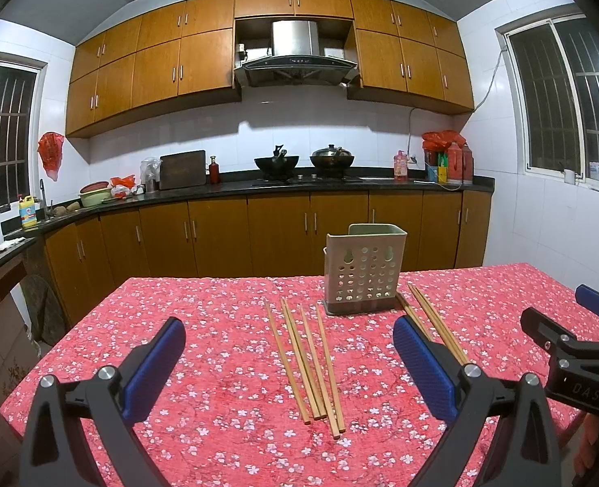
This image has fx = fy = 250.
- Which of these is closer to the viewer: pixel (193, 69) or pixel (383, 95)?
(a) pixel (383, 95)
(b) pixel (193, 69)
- (b)
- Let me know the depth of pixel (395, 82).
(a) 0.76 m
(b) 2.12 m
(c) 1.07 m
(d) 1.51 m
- (d)
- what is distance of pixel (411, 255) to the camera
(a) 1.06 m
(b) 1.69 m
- (b)
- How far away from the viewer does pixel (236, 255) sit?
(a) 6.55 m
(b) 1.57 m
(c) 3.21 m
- (b)
